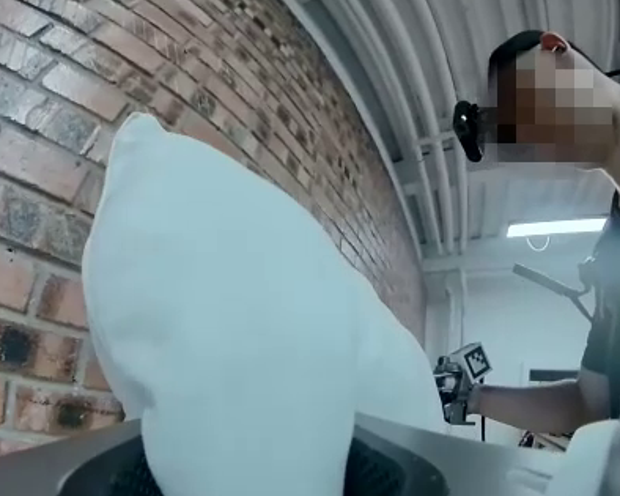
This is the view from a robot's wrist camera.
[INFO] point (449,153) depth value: 172.9 centimeters
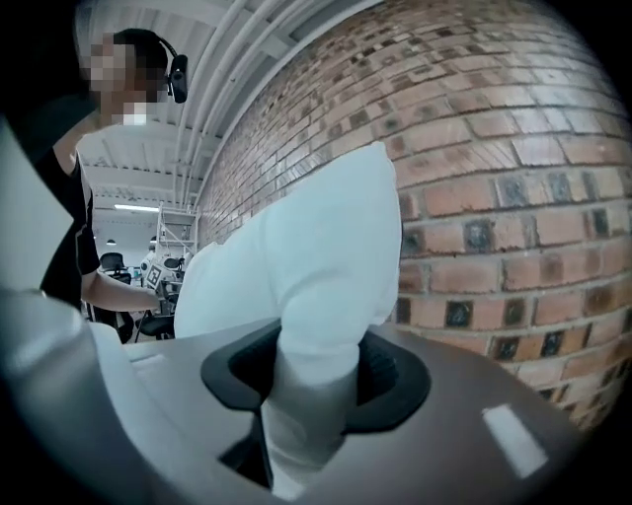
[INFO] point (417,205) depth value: 21.9 centimeters
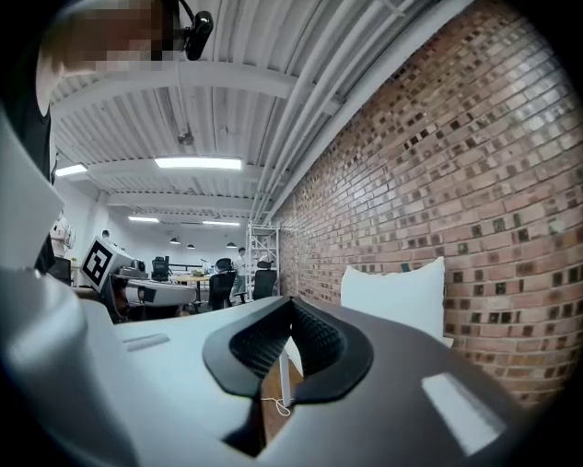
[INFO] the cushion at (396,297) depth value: 53.9 centimeters
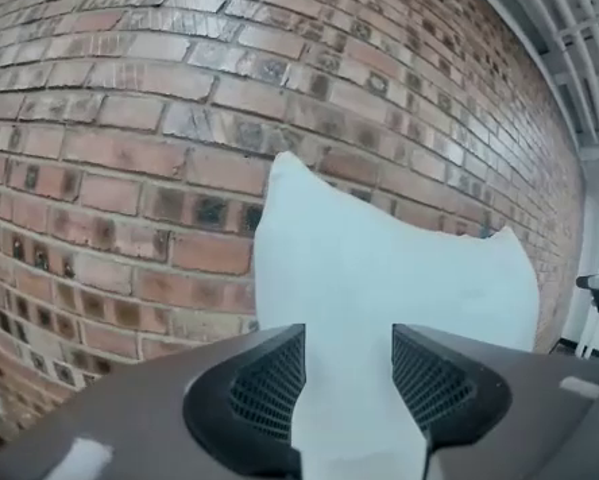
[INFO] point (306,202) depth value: 21.0 centimeters
